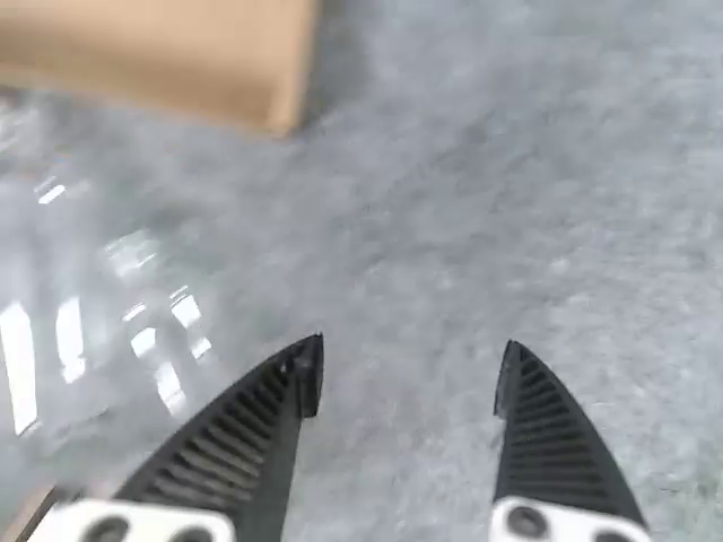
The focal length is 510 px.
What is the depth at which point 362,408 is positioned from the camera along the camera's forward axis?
233 mm

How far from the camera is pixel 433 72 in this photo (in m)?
0.207

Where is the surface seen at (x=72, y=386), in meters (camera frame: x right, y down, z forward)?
(-0.126, 0.049, 0.216)

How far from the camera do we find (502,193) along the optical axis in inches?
8.64

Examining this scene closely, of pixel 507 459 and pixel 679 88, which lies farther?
pixel 679 88

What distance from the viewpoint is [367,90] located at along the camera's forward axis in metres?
0.205

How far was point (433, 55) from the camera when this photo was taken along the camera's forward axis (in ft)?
0.674

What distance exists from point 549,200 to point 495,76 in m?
0.057

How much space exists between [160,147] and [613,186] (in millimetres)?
191

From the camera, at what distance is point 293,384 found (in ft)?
0.383

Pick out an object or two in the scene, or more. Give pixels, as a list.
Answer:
- blurred clear bottle (90,306)

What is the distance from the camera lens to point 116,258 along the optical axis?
8.18 inches

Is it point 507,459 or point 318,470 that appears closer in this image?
point 507,459

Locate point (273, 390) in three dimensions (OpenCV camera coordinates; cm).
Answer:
(-2.2, 2.6, 11.3)

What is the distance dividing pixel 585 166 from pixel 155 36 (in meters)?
0.182

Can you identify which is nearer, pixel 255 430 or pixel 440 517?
pixel 255 430

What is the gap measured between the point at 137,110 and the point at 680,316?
0.835ft

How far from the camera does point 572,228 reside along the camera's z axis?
0.226 meters
